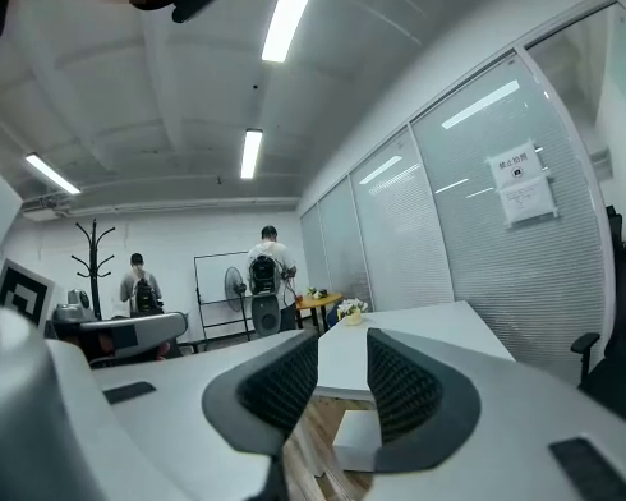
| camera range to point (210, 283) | 4.91 m. |
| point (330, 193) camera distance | 3.57 m. |
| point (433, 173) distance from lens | 1.48 m. |
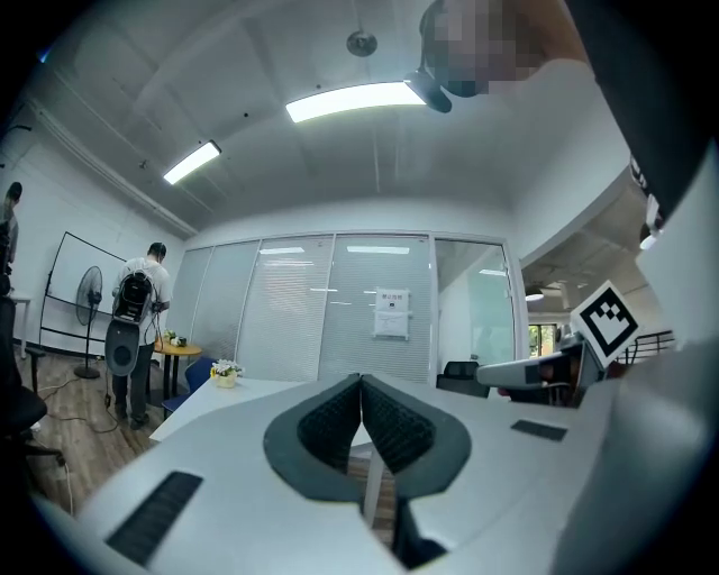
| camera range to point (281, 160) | 2.53 m. |
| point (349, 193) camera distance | 2.38 m. |
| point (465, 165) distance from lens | 2.15 m. |
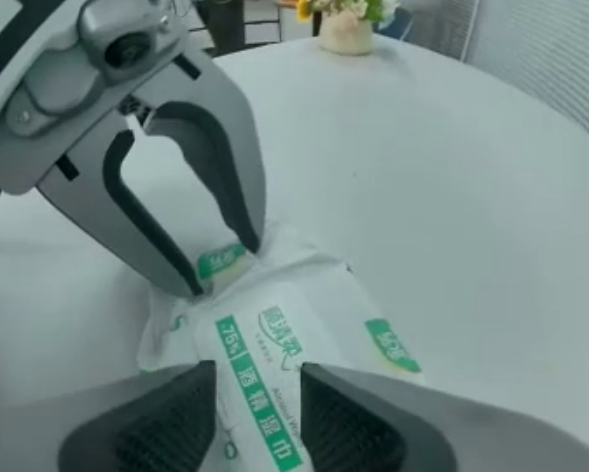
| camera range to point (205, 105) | 0.11 m. |
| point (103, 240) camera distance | 0.10 m. |
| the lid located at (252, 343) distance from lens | 0.13 m. |
